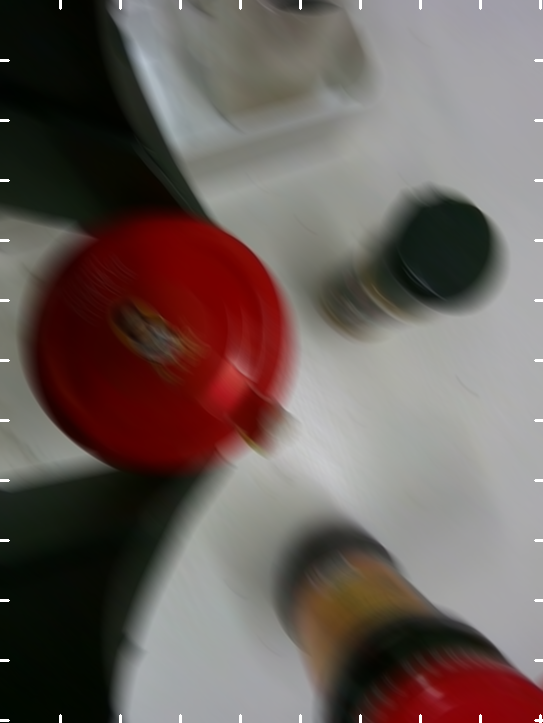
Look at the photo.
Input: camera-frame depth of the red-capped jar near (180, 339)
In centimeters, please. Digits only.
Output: 10.4
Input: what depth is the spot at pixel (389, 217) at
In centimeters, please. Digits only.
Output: 26.4
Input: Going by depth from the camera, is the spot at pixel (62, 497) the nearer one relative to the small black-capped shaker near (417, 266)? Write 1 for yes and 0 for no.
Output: 1
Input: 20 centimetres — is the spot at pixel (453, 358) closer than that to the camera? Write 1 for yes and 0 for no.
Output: 0
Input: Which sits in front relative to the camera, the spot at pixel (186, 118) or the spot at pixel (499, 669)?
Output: spot at pixel (499, 669)
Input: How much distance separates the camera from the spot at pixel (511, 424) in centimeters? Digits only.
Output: 26.7
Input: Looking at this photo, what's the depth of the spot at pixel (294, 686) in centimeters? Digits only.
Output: 24.2
